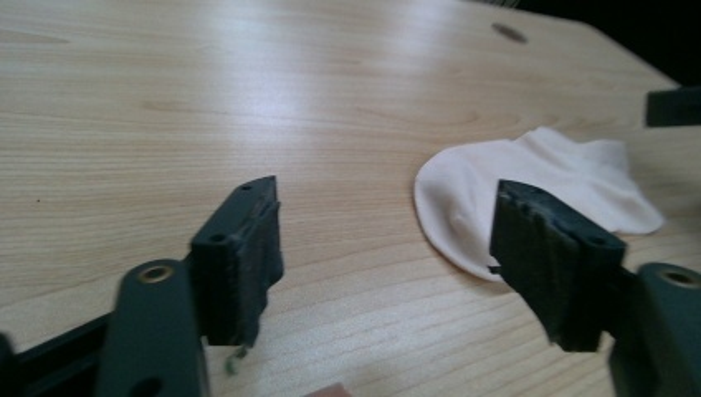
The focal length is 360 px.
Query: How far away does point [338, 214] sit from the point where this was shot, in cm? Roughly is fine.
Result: It's about 16 centimetres away.
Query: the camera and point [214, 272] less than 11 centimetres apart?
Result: Yes.
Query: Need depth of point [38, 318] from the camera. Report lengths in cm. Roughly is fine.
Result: 10 centimetres, roughly.
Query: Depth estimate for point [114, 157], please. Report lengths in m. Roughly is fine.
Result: Close to 0.15 metres.
